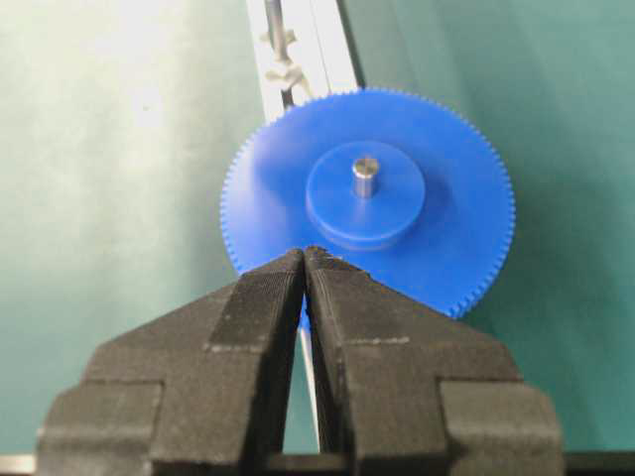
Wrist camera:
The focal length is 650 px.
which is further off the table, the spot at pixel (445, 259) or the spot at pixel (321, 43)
spot at pixel (445, 259)

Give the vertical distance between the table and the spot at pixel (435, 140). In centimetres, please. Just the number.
5.2

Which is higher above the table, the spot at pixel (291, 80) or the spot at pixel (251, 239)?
spot at pixel (251, 239)

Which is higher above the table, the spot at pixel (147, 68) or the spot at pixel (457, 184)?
spot at pixel (457, 184)

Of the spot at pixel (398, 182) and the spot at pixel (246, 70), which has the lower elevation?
spot at pixel (246, 70)

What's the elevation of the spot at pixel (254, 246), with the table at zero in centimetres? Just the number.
5.2

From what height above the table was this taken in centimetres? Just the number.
33.7

